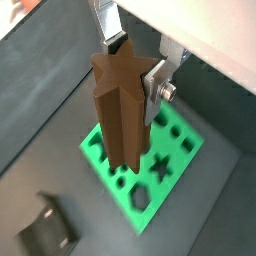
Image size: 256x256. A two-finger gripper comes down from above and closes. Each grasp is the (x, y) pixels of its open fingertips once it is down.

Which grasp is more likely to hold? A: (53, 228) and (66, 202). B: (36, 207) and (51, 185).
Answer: A

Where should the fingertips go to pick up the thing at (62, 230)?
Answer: [[55, 225], [67, 210]]

